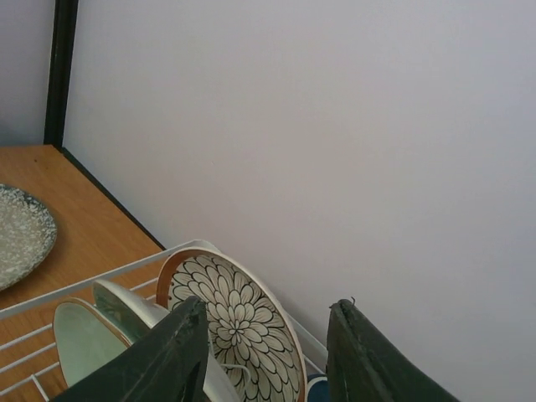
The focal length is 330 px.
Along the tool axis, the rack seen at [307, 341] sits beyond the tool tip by 24.2 cm.
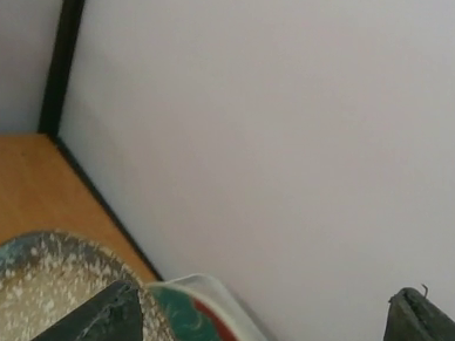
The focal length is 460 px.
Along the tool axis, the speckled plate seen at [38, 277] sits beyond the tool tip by 12.8 cm.
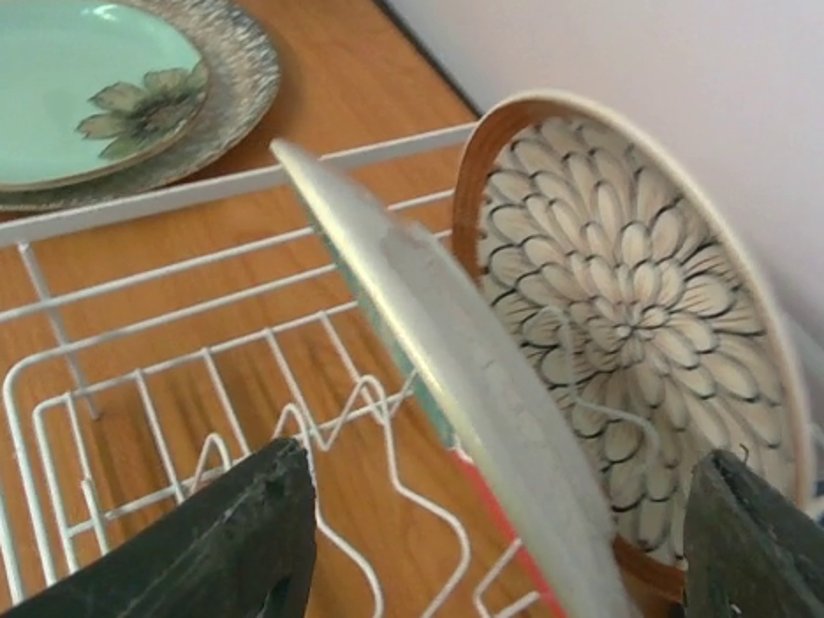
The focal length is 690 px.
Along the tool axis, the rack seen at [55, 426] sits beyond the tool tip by 16.5 cm.
